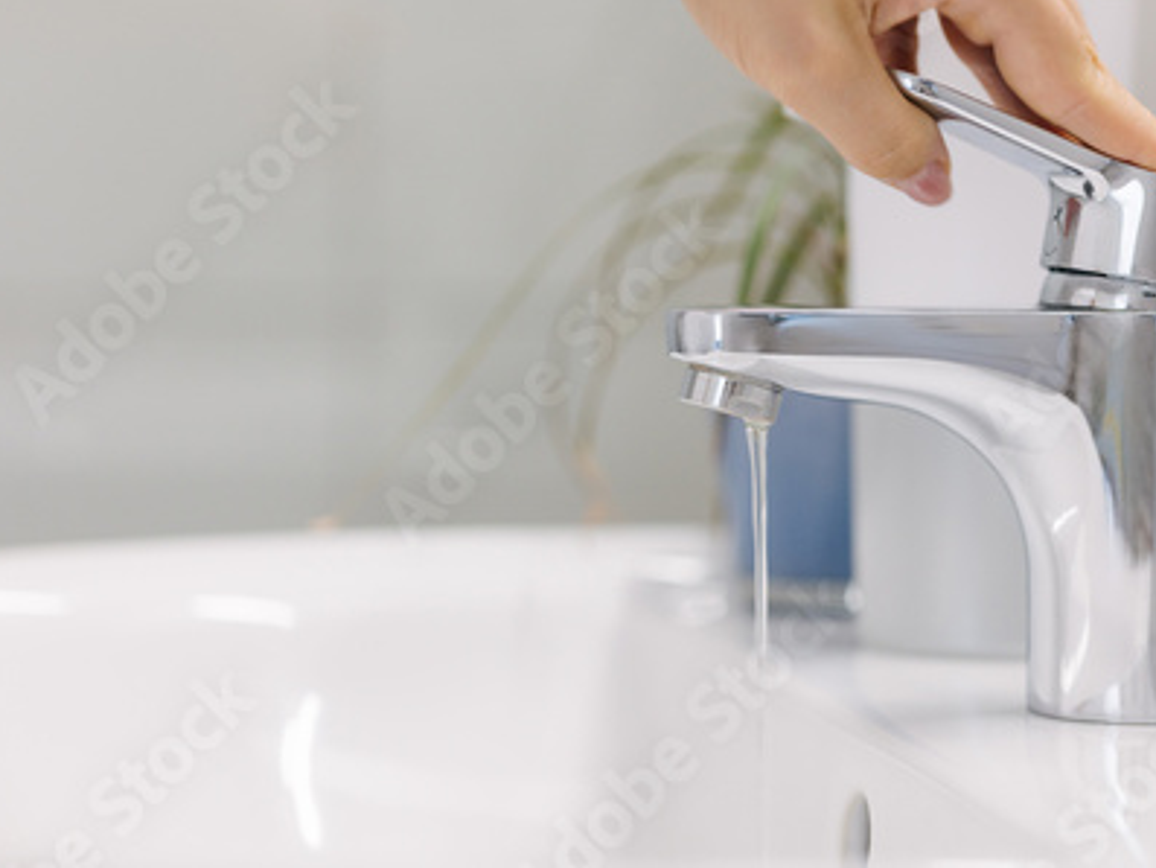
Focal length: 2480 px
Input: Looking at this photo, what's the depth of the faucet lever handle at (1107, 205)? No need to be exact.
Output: It's roughly 21 in from the lens.
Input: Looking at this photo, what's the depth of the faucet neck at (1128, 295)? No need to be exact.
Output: It's roughly 22 in from the lens.
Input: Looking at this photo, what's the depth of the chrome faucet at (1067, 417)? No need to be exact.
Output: It's roughly 22 in from the lens.
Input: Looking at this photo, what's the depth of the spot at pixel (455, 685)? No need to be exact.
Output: It's roughly 30 in from the lens.
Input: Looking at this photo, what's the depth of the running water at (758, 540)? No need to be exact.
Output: It's roughly 23 in from the lens.
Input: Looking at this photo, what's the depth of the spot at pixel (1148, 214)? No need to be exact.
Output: It's roughly 21 in from the lens.
